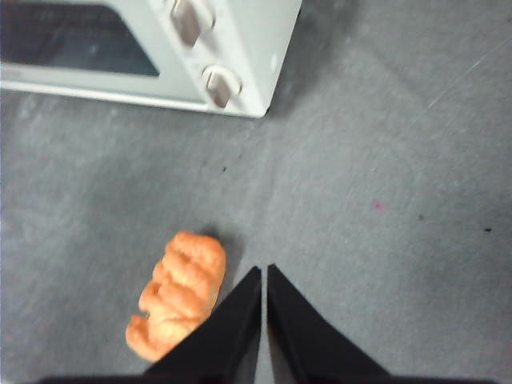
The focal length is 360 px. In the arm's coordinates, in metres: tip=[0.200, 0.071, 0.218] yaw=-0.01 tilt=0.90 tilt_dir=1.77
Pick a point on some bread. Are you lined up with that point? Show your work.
Bread: at (178, 299)
Spot straight below the gripper: (319, 342)
Gap right in the picture ≈ -0.107 m
Gap up in the picture ≈ 0.029 m
Picture right, in the arm's axes = (cos(yaw), sin(yaw)) = (cos(-0.01), sin(-0.01)) = (1.000, -0.010)
Picture up, in the arm's axes = (-sin(yaw), cos(yaw)) = (0.010, 1.000)
Move = gap right × picture right + gap up × picture up = -0.107 × (1.000, -0.010) + 0.029 × (0.010, 1.000) = (-0.107, 0.030) m
Target = tip + move = (0.200, 0.071) + (-0.107, 0.030) = (0.093, 0.101) m
Length of the move = √((-0.107)² + 0.030²) = 0.111 m
Lined up (within 0.02 m)? 0.111 ≥ 0.02, so no
